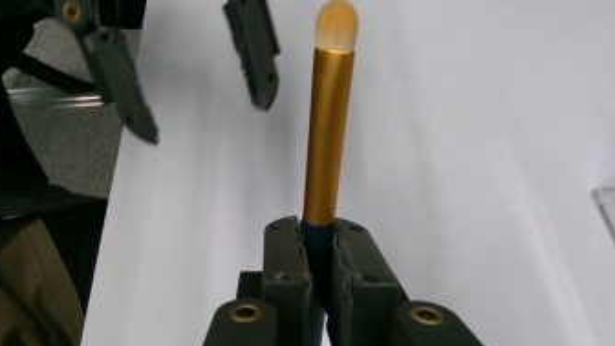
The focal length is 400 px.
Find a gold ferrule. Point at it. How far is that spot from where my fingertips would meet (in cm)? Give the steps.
Where the fingertips would meet: at (303, 243), depth ≈ 11.2 cm
Gold ferrule: at (334, 63), depth ≈ 7.1 cm
Ahead = object depth - fingertip depth = 7.1 - 11.2 = -4.1 cm
Right of the fingertips ≈ 0.2 cm
Down from the fingertips ≈ -3.4 cm
Straight-line distance = sqrt(ahead^2 + right^2 + down^2) = sqrt((-4.1)^2 + 0.2^2 + (-3.4)^2) = 5.3 cm
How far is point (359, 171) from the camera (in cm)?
26.2
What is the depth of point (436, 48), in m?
0.31
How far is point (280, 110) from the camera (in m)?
0.29
